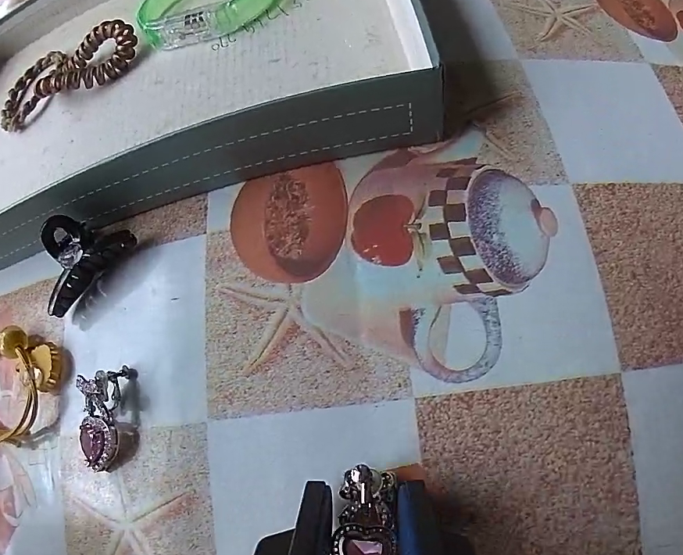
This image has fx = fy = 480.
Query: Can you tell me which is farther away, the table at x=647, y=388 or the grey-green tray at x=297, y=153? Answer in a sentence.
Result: Seen from the camera, of the table at x=647, y=388 and the grey-green tray at x=297, y=153 the further one is the grey-green tray.
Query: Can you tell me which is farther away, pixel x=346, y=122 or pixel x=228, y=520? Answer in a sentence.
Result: Seen from the camera, of pixel x=346, y=122 and pixel x=228, y=520 the further one is pixel x=346, y=122.
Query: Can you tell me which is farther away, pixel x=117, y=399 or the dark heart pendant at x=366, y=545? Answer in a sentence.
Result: Seen from the camera, of pixel x=117, y=399 and the dark heart pendant at x=366, y=545 the further one is pixel x=117, y=399.
